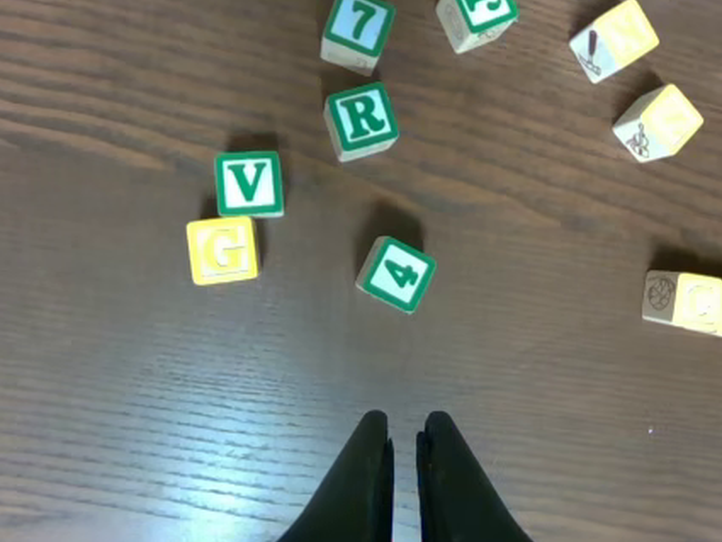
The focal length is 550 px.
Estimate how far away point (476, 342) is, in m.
0.318
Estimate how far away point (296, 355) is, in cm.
29.9
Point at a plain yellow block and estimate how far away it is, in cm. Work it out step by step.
Position in the image: (218, 237)
Opposite edges: (189, 254), (255, 247)
Span in the image = √((255 − 189)² + (254 − 247)²) = 66 px
Real span ≈ 3.1 cm
Distance = focal length × real span / span in the image = 550 × 3.1 / 66 = 25.8 cm
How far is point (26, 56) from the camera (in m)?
0.276
